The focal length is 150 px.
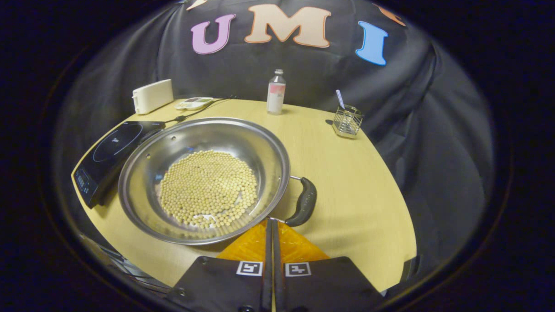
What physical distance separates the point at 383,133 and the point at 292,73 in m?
0.59

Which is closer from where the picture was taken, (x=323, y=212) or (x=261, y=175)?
(x=323, y=212)

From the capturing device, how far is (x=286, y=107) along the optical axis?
2.129 feet

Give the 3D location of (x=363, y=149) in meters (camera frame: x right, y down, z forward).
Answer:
(0.268, -0.026, 0.409)

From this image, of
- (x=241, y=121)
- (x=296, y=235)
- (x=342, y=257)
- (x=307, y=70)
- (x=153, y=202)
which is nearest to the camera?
(x=342, y=257)

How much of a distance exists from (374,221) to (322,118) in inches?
19.47

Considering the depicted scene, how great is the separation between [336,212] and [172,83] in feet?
3.49

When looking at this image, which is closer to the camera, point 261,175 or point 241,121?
point 261,175

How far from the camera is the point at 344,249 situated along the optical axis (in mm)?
158

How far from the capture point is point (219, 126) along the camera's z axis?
30.0 cm

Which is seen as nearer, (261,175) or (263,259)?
(263,259)

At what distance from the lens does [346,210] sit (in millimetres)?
222

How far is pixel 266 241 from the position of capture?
0.314 feet

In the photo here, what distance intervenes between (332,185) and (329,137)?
0.23 metres

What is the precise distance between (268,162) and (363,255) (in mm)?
242

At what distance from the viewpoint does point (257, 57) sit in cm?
53.6

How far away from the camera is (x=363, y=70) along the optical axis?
46.9cm

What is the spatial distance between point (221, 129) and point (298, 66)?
0.51 metres

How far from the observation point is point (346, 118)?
1.373 feet

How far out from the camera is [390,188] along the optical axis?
0.27 meters

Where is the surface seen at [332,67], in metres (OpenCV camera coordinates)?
(0.241, -0.445, 0.507)

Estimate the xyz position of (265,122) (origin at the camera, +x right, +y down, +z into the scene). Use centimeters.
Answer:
(-4.0, -12.6, 48.3)

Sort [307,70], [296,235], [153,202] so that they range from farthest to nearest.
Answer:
[307,70] > [153,202] > [296,235]
